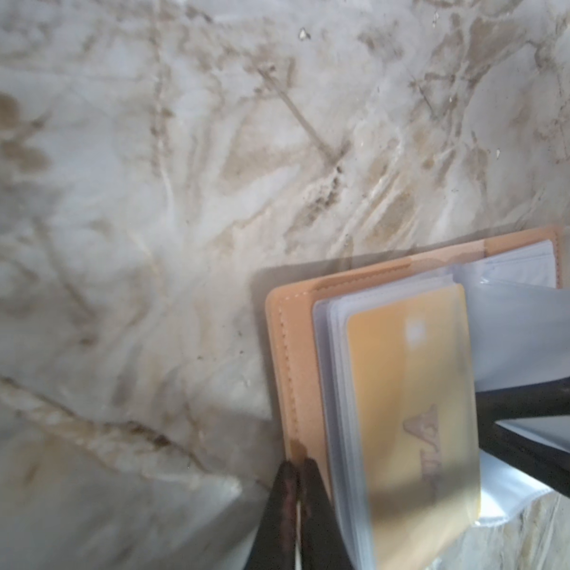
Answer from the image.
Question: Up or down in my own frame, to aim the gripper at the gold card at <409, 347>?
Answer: up

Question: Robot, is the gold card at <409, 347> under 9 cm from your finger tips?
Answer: yes

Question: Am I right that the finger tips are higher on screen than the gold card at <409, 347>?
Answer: no

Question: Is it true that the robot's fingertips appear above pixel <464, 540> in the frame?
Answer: yes

